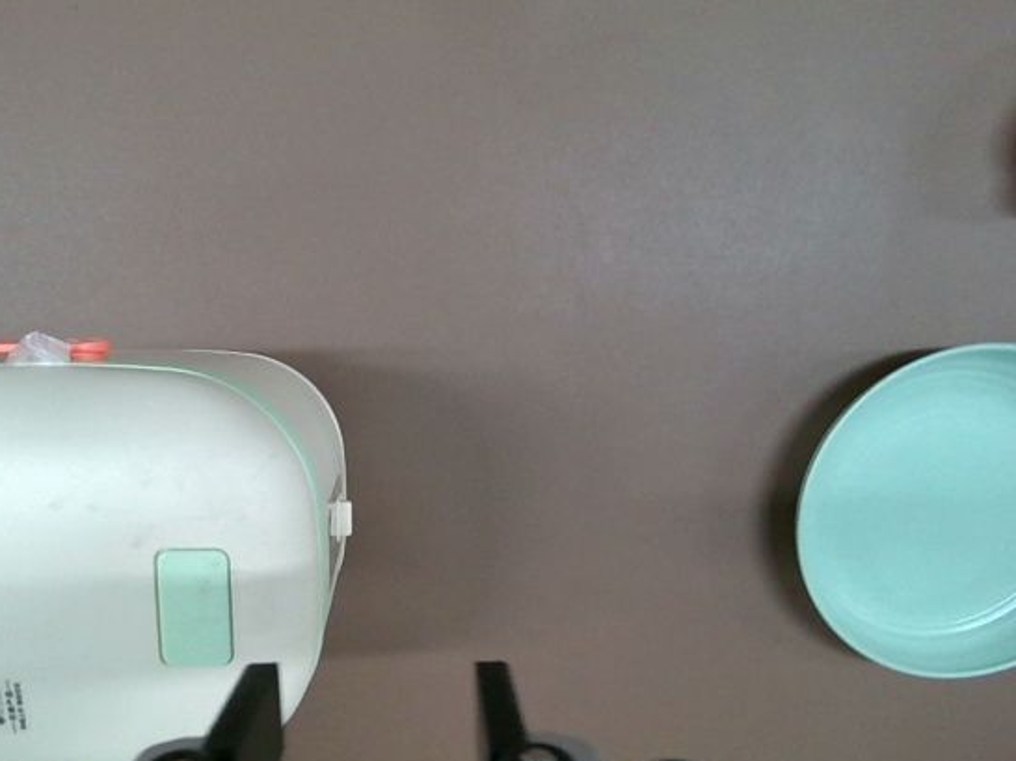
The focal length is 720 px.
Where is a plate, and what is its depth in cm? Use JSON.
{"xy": [923, 510], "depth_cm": 42.0}
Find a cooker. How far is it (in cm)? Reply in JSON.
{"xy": [69, 581], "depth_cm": 24.4}
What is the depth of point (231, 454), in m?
0.24
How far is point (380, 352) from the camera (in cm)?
41.5
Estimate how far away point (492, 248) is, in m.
0.40
